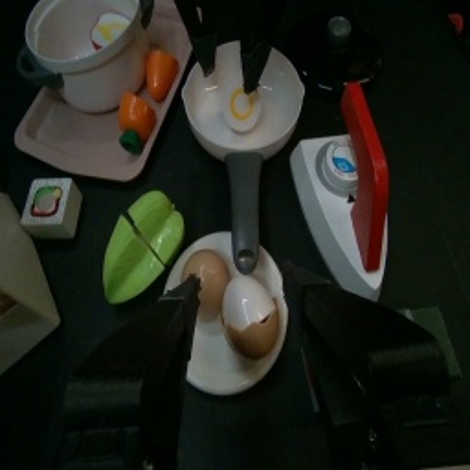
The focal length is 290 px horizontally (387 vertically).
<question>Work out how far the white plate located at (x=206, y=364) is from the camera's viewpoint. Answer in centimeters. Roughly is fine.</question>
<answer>around 22 cm</answer>
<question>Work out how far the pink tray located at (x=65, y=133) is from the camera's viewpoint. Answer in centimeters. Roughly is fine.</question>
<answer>around 32 cm</answer>
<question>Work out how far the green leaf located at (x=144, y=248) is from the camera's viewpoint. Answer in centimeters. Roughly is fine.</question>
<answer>around 22 cm</answer>
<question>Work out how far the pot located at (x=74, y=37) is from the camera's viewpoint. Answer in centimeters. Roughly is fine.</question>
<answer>around 34 cm</answer>
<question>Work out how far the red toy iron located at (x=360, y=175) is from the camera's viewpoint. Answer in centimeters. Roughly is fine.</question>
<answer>around 22 cm</answer>
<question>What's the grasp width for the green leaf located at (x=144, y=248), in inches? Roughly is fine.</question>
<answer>around 2 in</answer>
